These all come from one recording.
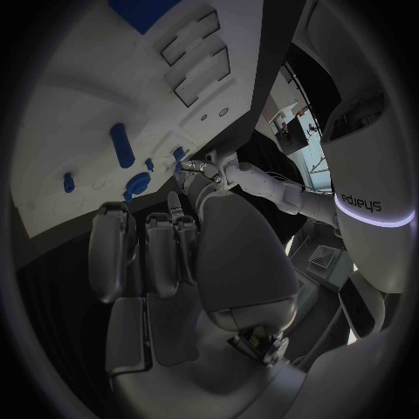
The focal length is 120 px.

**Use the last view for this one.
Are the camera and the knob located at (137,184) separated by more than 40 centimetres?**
No

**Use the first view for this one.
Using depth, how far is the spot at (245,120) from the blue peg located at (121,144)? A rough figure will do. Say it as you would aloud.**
Thirty-nine centimetres

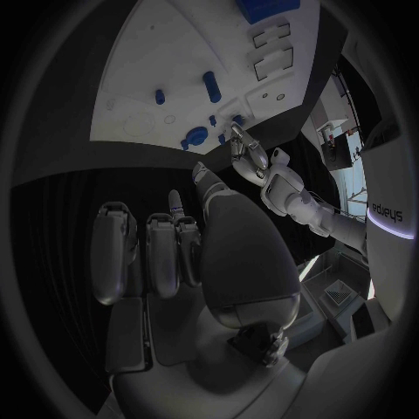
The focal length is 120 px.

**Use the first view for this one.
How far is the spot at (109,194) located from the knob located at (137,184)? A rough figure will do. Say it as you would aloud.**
Six centimetres

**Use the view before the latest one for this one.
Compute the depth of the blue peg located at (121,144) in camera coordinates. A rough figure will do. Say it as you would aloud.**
Nine centimetres

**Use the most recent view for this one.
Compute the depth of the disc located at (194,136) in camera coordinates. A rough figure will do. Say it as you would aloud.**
Twenty-eight centimetres

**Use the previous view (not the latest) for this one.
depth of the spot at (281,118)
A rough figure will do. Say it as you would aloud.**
One hundred twenty-five centimetres

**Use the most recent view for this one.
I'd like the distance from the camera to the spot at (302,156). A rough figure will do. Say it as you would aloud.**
One hundred six centimetres

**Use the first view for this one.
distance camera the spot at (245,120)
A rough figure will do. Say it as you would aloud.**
Thirty-five centimetres

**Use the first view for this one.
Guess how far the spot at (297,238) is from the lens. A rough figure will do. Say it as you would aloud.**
Three hundred fifty-four centimetres

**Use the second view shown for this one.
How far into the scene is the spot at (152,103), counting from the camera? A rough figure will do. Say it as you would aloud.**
Fourteen centimetres

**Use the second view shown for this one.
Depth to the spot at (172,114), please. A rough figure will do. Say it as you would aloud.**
Nineteen centimetres

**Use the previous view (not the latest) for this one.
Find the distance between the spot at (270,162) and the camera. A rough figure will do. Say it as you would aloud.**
One hundred thirty-two centimetres

